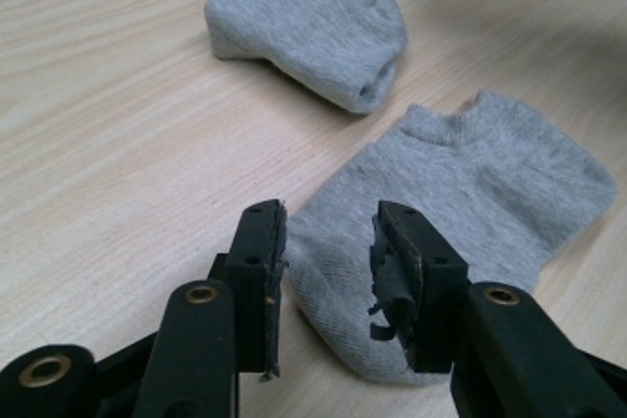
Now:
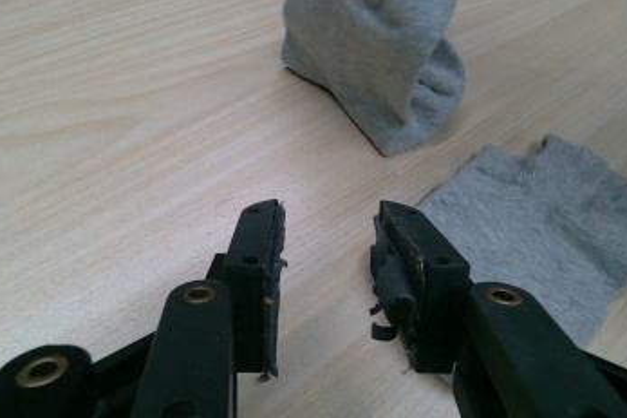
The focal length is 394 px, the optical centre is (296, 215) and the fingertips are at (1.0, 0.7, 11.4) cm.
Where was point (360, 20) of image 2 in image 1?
out of view
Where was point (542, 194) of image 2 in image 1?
[473, 154]
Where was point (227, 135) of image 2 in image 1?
[121, 112]
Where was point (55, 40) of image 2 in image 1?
out of view
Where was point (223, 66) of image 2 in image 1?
[121, 36]
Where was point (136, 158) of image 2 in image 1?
[11, 144]
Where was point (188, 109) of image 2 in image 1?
[78, 86]
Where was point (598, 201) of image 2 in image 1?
[534, 158]
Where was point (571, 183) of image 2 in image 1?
[505, 141]
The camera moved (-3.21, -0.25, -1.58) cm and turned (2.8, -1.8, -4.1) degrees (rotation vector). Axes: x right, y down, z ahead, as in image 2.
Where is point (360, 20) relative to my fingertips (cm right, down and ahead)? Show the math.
In image 1: out of view, so can't triangulate
Estimated depth: about 14.7 cm
Right of the camera = (x - centre x) * depth / focal length = (360 - 296) * 14.7 / 394 = 2.4 cm
Down from the camera = (y - centre y) * depth / focal length = (20 - 215) * 14.7 / 394 = -7.3 cm
Offset = (right, down, depth) - fingertips = (2.4, -7.3, 14.7) - (1.0, 0.7, 11.4) = (1.4, -8.0, 3.3) cm
Between the fingers? no
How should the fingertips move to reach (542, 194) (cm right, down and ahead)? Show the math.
In image 1: (473, 154)
Lens distortion: small
Corrected for the turn = (473, 154) rotated by (-2.8, 1.8, 4.1) degrees = (490, 186)
Disparity in x = 490 - 542 = -52 px
Pixels from centre = 490 - 296 = 194 px
Depth = (focal length * move right - pixels from centre * move ahead) / disparity = (394 * (-3.21) - 194 * (-1.58)) / (-52) = (-1264.74 - (-306.52)) / (-52) = -958.22 / (-52) = 18.4 cm
Right of the camera: about 11.7 cm
Down from the camera: about -1.0 cm
Offset = (right, down, depth) - fingertips = (11.7, -1.0, 18.4) - (1.0, 0.7, 11.4) = (10.7, -1.7, 7.0) cm
Between the fingers? no
